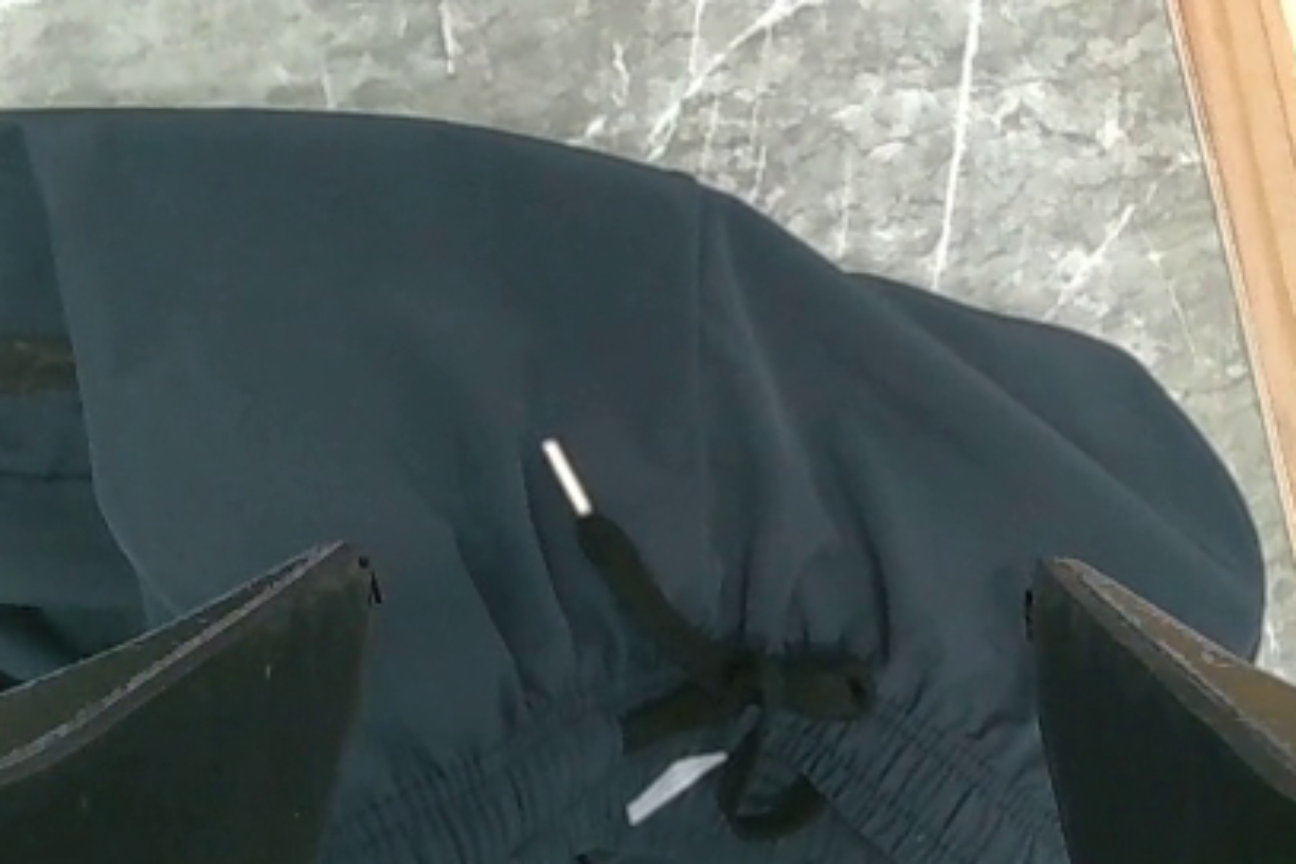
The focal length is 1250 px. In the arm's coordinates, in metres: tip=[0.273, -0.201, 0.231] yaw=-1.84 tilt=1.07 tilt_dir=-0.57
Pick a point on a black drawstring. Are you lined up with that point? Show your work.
Black drawstring: pixel (729, 678)
Where the gripper would land if lowered vertically: (413, 574)
Gap right in the image ≈ 0.087 m
Gap up in the image ≈ -0.026 m
Image right, in the arm's axes = (cos(yaw), sin(yaw)) = (cos(-1.84), sin(-1.84)) = (-0.266, -0.964)
Image up, in the arm's axes = (-sin(yaw), cos(yaw)) = (0.964, -0.266)
Move = gap right × image right + gap up × image up = 0.087 × (-0.266, -0.964) + (-0.026) × (0.964, -0.266) = (-0.048, -0.077) m
Target = tip + move = (0.273, -0.201) + (-0.048, -0.077) = (0.225, -0.278) m
Distance to move = √((-0.048)² + (-0.077)²) = 0.091 m
Lined up (within 0.02 m)? 0.091 ≥ 0.02, so no
